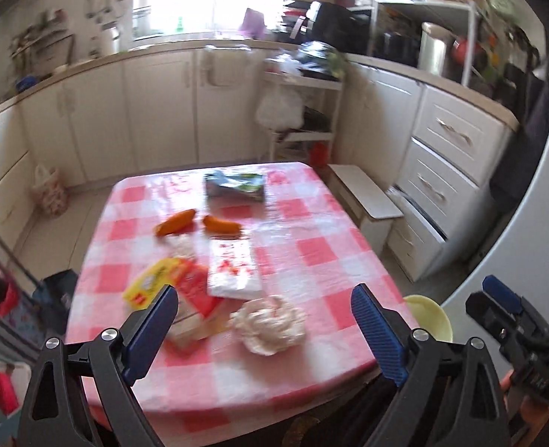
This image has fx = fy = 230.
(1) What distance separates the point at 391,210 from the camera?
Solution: 79.2 cm
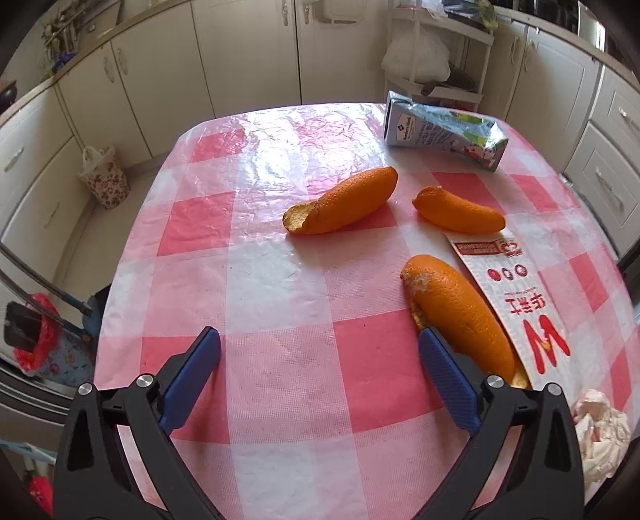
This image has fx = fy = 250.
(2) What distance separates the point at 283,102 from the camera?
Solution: 86.4 cm
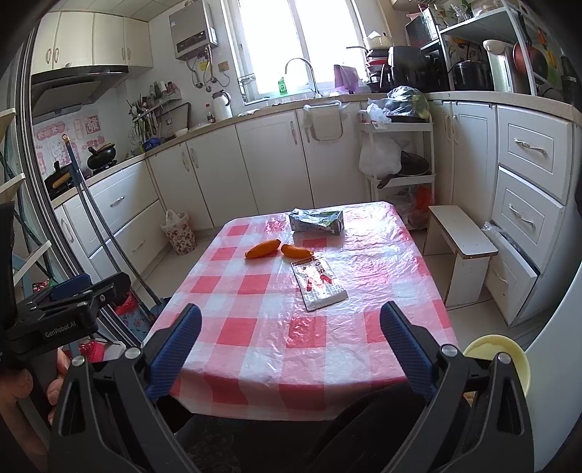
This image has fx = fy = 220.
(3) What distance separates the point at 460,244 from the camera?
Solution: 61.1 cm
